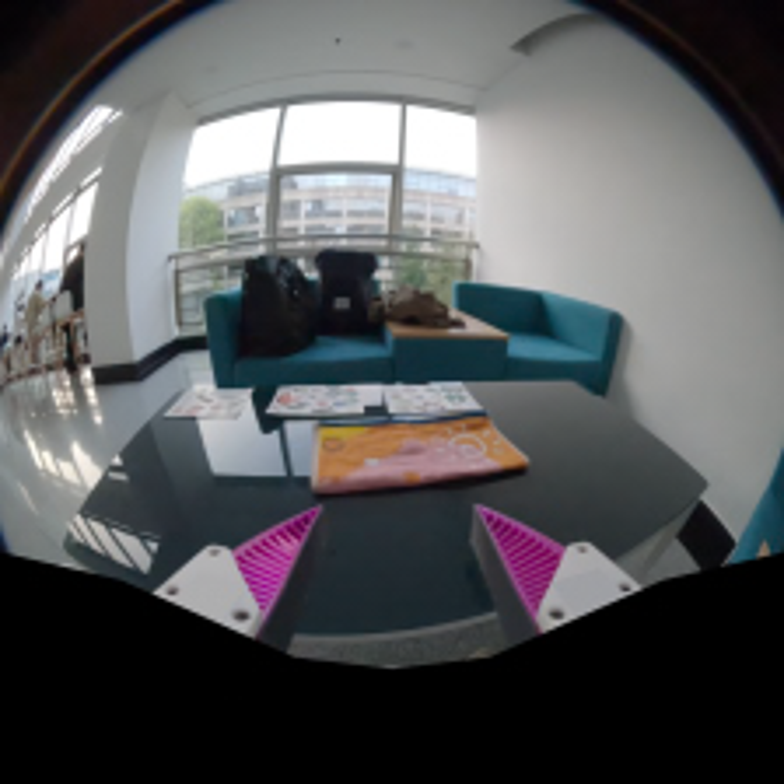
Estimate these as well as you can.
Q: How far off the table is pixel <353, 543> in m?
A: 0.000
